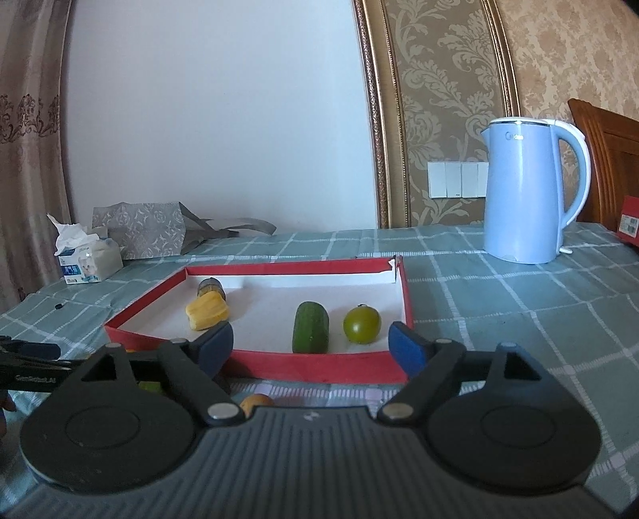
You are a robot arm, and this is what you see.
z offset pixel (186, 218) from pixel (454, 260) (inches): 7
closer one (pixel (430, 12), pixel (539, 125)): pixel (539, 125)
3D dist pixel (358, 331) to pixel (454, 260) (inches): 11
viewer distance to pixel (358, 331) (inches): 10
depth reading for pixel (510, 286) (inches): 13
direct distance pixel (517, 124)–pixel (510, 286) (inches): 10
